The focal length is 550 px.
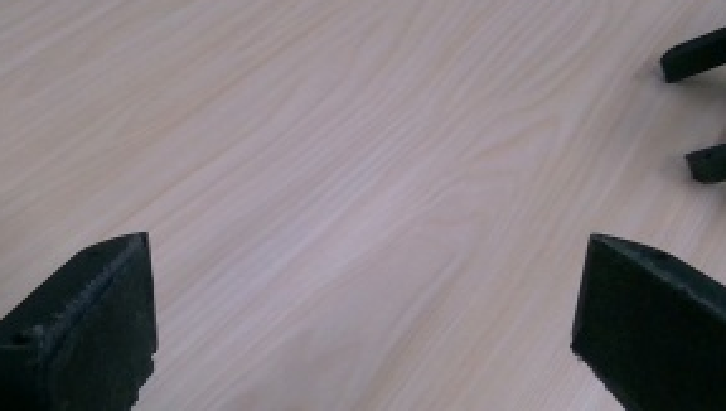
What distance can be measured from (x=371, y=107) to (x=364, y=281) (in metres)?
0.120

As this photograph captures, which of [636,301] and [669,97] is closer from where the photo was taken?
[636,301]

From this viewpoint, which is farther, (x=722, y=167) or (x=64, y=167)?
(x=722, y=167)

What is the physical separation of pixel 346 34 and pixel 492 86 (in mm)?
105

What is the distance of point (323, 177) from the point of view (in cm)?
31.0

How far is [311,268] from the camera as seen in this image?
27.6 centimetres

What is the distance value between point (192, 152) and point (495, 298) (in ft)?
0.603

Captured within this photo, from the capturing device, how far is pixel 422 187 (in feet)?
1.029

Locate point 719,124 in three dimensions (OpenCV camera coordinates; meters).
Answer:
(0.228, -0.051, 0.372)

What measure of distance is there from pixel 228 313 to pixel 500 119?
0.206m

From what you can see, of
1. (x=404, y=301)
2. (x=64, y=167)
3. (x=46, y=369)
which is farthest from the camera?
(x=64, y=167)

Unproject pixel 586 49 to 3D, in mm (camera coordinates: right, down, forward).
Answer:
(154, -108, 399)

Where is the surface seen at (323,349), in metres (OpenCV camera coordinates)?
(-0.019, 0.067, 0.253)

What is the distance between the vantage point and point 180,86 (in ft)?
1.106

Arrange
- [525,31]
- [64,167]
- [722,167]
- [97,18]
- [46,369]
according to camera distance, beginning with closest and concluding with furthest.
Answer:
[46,369] < [64,167] < [722,167] < [97,18] < [525,31]

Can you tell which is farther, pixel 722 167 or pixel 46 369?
pixel 722 167

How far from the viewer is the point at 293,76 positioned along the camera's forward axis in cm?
35.2

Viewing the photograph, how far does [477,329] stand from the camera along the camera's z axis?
26.9 cm

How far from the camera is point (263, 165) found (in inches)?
12.19

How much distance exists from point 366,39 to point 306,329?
0.213 metres

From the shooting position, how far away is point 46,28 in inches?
13.94

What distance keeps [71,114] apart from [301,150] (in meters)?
0.139

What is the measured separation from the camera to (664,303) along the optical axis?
7.8 cm
